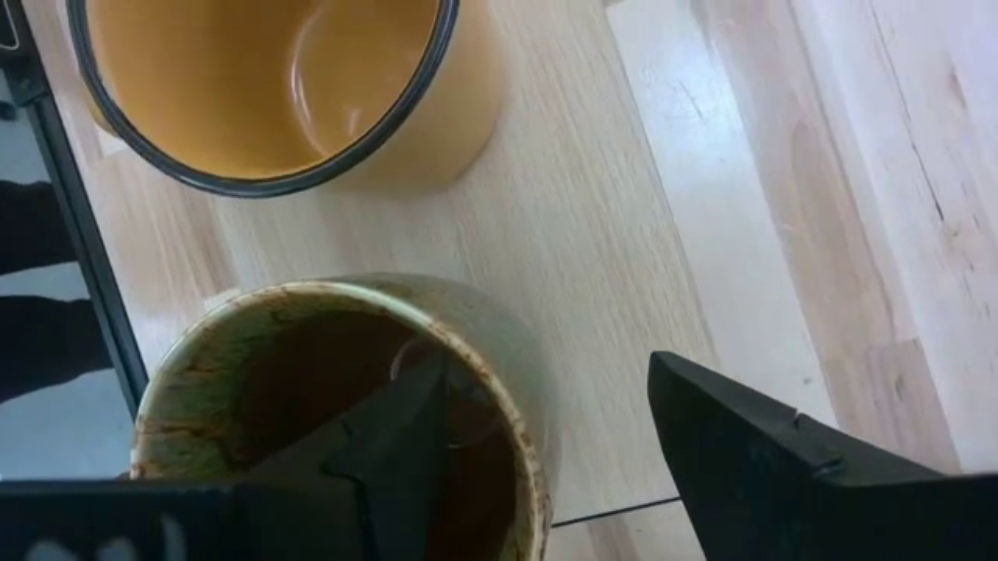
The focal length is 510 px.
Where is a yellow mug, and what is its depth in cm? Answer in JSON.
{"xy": [267, 78], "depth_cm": 20.7}
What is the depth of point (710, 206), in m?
0.242
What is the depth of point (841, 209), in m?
0.231
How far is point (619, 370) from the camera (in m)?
0.207
